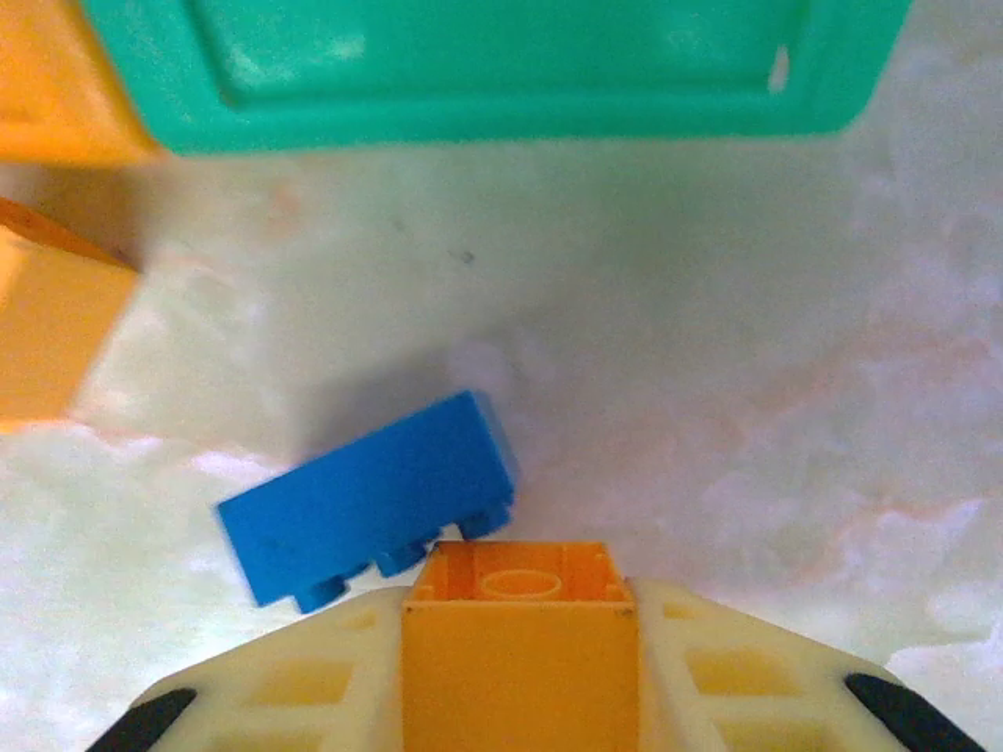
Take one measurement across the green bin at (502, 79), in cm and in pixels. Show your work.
True size ~ 12.0 cm
Edge pixels: (119, 77), (879, 77)
Apparent size = 879 - 119 = 760 px
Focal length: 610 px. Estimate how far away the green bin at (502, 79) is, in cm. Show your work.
Distance from the camera = focal length * true size / apparent size = 610 * 12.0 / 760 = 9.6 cm
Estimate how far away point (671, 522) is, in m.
0.13
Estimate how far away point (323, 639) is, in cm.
7.4
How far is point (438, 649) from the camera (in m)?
0.08
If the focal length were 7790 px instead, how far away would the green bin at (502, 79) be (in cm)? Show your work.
Distance from the camera = focal length * true size / apparent size = 7790 * 12.0 / 760 = 123.0 cm
